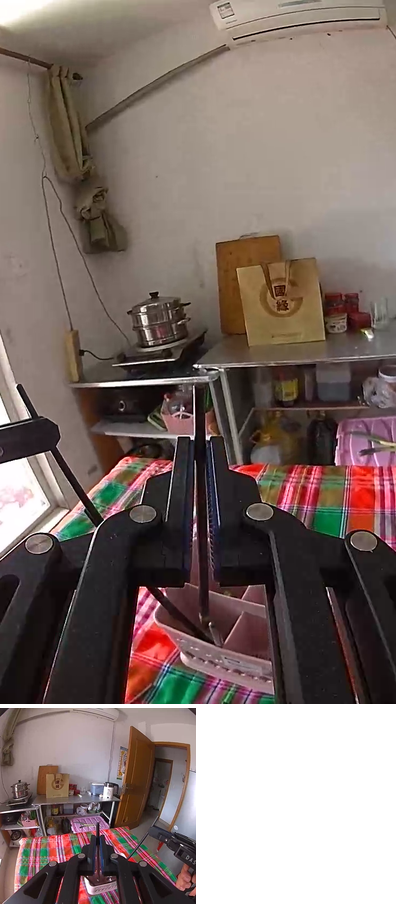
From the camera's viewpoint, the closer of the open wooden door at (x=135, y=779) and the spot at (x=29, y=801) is the spot at (x=29, y=801).
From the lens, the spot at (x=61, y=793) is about 4 ft away.
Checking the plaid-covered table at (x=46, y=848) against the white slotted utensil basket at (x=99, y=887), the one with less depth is the white slotted utensil basket.
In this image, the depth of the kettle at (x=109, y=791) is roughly 4 ft.
